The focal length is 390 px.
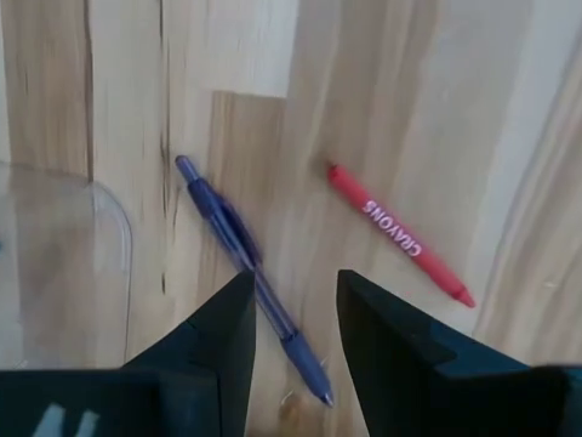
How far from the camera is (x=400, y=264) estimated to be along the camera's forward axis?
18.6 cm

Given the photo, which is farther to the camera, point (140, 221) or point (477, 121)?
point (140, 221)

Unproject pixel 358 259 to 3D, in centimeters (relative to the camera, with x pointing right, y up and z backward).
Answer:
(3.1, -1.9, -18.7)

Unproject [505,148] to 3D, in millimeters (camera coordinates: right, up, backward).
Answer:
(89, 29, -170)

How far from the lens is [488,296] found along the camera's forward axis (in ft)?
0.615

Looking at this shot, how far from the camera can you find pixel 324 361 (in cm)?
20.3

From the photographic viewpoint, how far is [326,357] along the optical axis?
0.662 feet

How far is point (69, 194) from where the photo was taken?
0.187 m

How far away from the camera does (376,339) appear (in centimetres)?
7.9

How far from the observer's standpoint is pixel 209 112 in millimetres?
174

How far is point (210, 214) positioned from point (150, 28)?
0.085 metres

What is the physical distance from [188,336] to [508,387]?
4.7cm

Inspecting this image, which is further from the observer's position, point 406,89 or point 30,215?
point 30,215

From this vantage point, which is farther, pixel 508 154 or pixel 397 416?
pixel 508 154

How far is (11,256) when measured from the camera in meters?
0.198

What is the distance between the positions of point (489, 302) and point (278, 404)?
0.388 ft

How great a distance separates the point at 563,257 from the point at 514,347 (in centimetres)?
4.8

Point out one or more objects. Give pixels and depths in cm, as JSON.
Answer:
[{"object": "blue pen", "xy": [273, 308], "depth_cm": 19.3}, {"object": "red crayon", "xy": [399, 233], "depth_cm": 17.6}]
